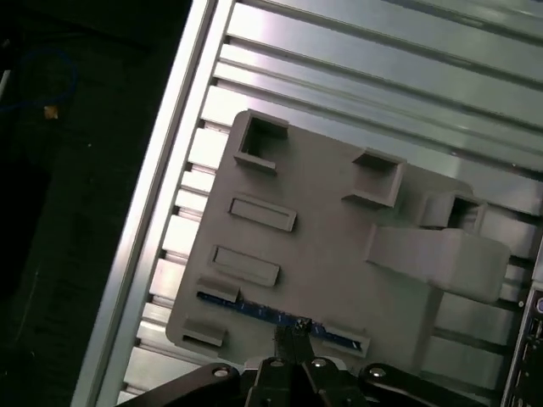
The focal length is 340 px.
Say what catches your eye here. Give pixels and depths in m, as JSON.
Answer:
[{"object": "grey fixture", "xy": [323, 229], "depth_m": 0.286}]

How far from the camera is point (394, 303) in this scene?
11.26 inches

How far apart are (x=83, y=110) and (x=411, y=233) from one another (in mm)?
1199

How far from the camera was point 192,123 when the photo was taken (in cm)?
29.5

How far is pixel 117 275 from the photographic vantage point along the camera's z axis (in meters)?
0.289

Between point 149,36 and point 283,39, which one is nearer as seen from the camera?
point 283,39

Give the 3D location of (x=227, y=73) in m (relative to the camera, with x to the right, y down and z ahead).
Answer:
(-0.038, -0.120, 0.297)

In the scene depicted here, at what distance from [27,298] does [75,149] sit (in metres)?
0.507

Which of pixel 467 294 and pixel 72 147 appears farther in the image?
pixel 72 147

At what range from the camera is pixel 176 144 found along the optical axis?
29.4 cm

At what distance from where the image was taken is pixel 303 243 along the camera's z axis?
0.286 m

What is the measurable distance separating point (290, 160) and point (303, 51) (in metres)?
0.100

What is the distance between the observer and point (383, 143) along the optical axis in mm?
296

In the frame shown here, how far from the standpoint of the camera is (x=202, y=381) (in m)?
0.100

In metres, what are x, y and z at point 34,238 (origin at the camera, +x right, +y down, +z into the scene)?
(-0.769, 0.100, 1.083)

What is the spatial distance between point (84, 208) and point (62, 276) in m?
0.233

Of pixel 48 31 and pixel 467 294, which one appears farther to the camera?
pixel 48 31

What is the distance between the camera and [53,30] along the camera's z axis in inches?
43.66
